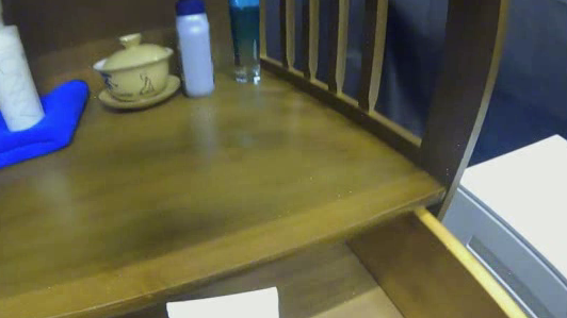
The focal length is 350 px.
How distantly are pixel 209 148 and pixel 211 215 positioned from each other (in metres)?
0.09

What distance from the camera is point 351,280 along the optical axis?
0.934 feet

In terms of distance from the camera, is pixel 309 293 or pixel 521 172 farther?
pixel 521 172

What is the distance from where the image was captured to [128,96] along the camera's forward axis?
1.048 ft

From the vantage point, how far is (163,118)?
1.052ft

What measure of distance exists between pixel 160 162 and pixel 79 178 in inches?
2.56

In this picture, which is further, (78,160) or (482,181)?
(482,181)

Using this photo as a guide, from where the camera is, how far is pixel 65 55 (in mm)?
364

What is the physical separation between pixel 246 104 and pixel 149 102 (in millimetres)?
97

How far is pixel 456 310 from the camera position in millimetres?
196

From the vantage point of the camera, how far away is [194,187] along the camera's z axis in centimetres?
22.3

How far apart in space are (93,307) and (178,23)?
302 mm

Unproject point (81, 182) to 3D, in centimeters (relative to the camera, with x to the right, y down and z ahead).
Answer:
(-14.8, 1.5, 22.7)

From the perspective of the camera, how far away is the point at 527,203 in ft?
1.38

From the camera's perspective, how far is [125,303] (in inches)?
5.55

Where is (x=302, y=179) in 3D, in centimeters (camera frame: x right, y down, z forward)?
(1.3, 1.5, 23.4)

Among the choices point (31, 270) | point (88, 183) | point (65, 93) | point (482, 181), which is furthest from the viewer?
point (482, 181)
